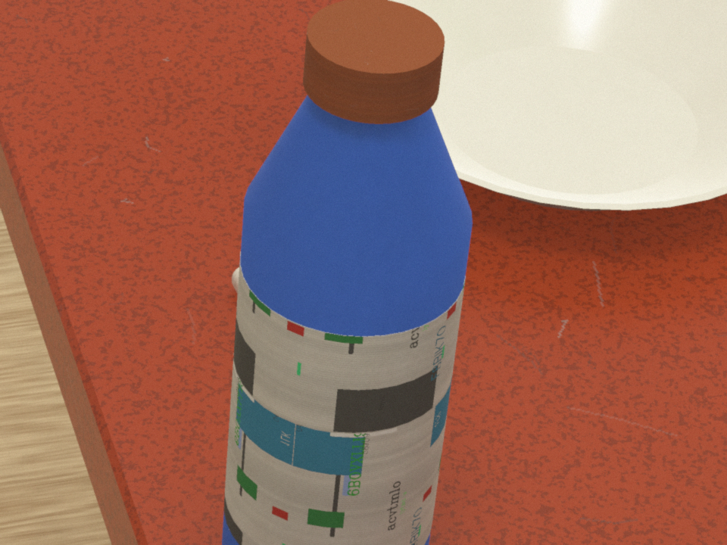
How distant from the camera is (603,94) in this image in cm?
80.7

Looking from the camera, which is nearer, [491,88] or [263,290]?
[263,290]

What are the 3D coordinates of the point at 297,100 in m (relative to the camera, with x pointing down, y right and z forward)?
(-0.055, -0.021, 0.798)

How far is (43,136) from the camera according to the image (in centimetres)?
77.0

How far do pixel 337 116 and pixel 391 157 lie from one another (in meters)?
0.02

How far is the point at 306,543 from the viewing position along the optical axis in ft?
1.97

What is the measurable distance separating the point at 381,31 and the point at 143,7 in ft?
0.99

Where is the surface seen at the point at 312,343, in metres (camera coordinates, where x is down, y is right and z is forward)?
(0.016, -0.012, 0.562)

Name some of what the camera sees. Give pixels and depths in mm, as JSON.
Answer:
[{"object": "bottle", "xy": [349, 295], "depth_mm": 552}]

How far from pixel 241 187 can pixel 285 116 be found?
41mm

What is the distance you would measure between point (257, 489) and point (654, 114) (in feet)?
0.84

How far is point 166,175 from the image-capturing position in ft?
2.49

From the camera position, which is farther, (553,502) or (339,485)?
(553,502)

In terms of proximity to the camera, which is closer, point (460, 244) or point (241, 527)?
point (460, 244)

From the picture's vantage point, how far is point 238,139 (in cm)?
77.8

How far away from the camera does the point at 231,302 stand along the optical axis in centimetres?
71.4

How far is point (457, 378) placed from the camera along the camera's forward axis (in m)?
0.69

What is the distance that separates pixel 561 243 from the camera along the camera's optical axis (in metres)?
0.75
